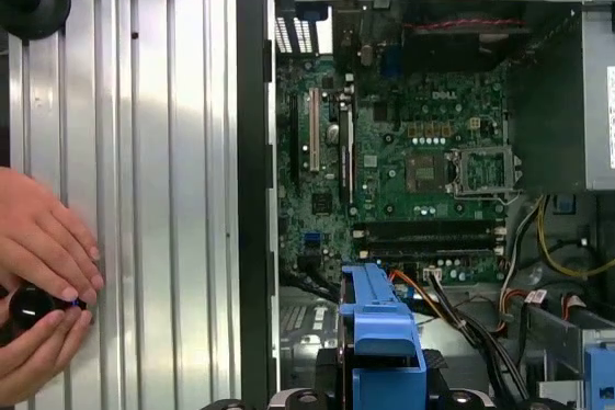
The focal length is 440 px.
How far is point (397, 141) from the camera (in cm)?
46.7
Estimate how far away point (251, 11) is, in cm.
30.7
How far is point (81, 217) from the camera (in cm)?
47.5
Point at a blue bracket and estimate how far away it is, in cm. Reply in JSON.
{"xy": [390, 378], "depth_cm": 12.4}
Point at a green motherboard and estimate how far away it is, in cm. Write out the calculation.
Pixel: (424, 169)
Edge pixels: (390, 268), (396, 76)
Apparent span = √((396 − 390)² + (268 − 76)²) = 192 px
Physical span ≈ 20.4 cm
Distance from the camera = focal length × physical span / apparent span = 440 × 20.4 / 192 = 46.8 cm
